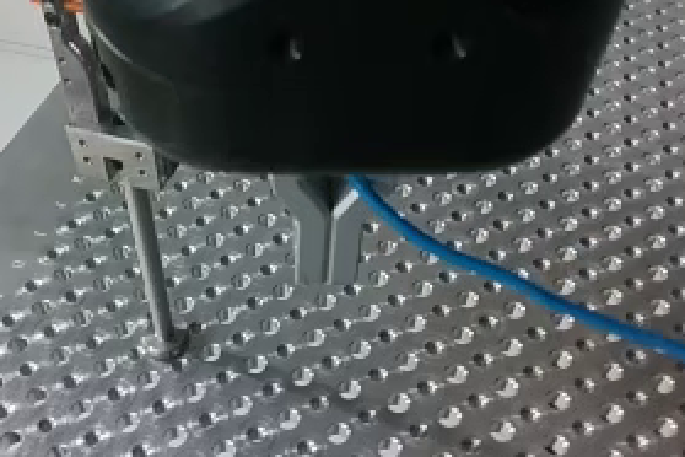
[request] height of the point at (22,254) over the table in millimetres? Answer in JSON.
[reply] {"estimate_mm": 0}
